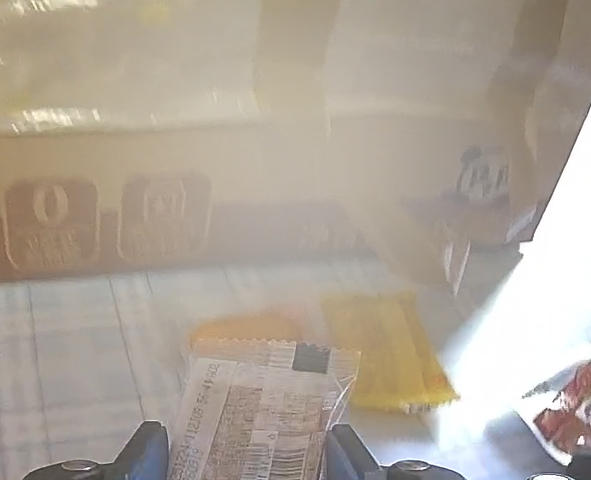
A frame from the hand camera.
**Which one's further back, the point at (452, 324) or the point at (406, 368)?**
the point at (452, 324)

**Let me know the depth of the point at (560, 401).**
0.253 m

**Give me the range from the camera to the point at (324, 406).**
0.149 m

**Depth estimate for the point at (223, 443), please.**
0.144 m

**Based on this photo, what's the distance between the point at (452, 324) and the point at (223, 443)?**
0.194 m

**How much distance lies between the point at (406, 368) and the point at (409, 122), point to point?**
0.104 m

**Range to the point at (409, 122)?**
0.263 m

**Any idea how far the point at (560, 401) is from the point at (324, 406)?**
0.153 m

